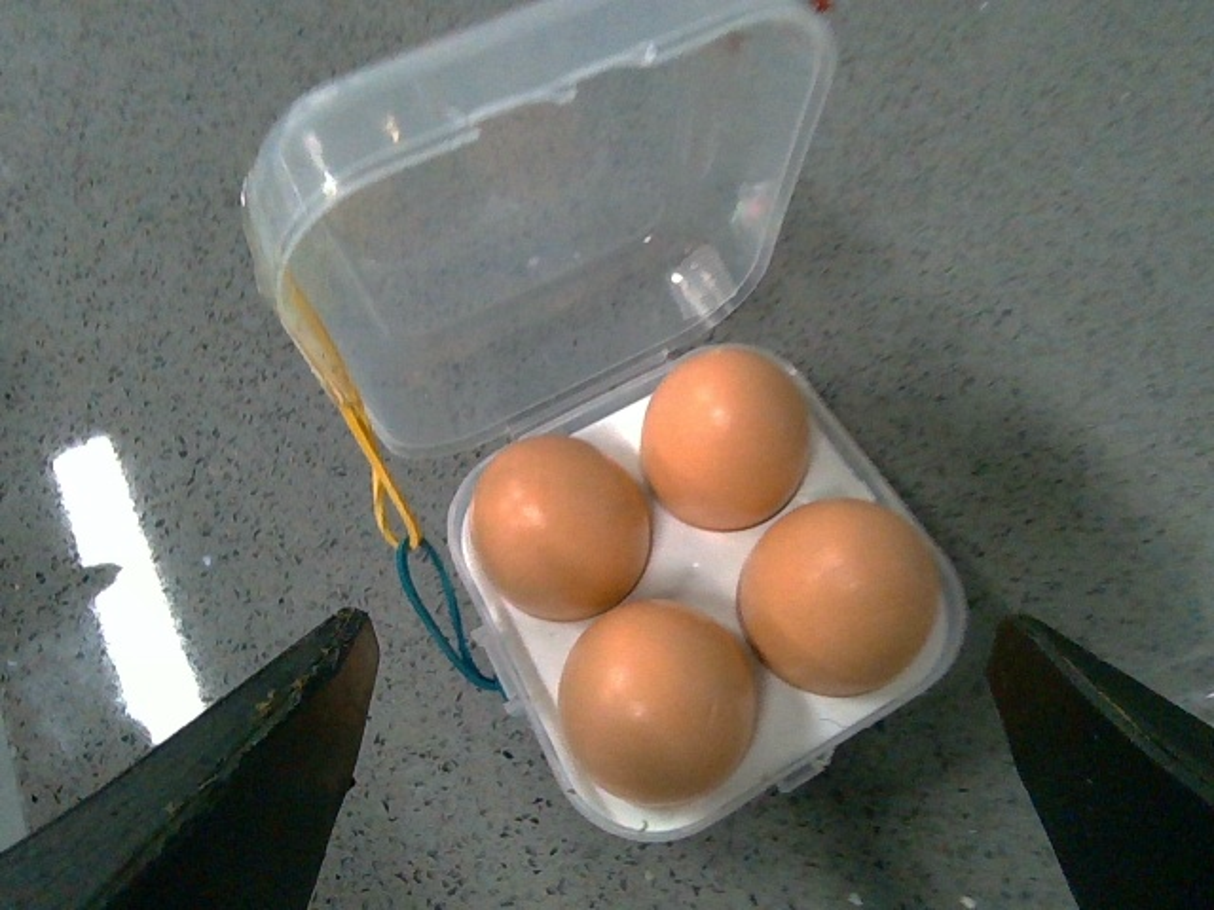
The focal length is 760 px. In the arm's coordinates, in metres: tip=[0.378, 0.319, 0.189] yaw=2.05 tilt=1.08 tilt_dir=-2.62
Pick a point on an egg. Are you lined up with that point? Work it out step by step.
Egg: pixel (655, 700)
Spot straight below the gripper: (669, 719)
Error right in the image ≈ -0.003 m
Error up in the image ≈ 0.004 m
Image right, in the arm's axes = (cos(yaw), sin(yaw)) = (cos(2.05), sin(2.05)) = (-0.461, 0.887)
Image up, in the arm's axes = (-sin(yaw), cos(yaw)) = (-0.887, -0.461)
Move = error right × image right + error up × image up = -0.003 × (-0.461, 0.887) + 0.004 × (-0.887, -0.461) = (-0.002, -0.005) m
Target = tip + move = (0.378, 0.319) + (-0.002, -0.005) = (0.376, 0.314) m
Length of the move = √((-0.002)² + (-0.005)²) = 0.005 m
Lined up (within 0.02 m)? 0.005 < 0.02, so yes
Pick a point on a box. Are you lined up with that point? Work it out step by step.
Box: pixel (668, 821)
Spot straight below the gripper: (669, 719)
Error right in the image ≈ -0.001 m
Error up in the image ≈ -0.015 m
Image right, in the arm's axes = (cos(yaw), sin(yaw)) = (cos(2.05), sin(2.05)) = (-0.461, 0.887)
Image up, in the arm's axes = (-sin(yaw), cos(yaw)) = (-0.887, -0.461)
Move = error right × image right + error up × image up = -0.001 × (-0.461, 0.887) + (-0.015) × (-0.887, -0.461) = (0.014, 0.006) m
Target = tip + move = (0.378, 0.319) + (0.014, 0.006) = (0.392, 0.325) m
Length of the move = √(0.014² + 0.006²) = 0.015 m
Lined up (within 0.02 m)? 0.015 < 0.02, so yes
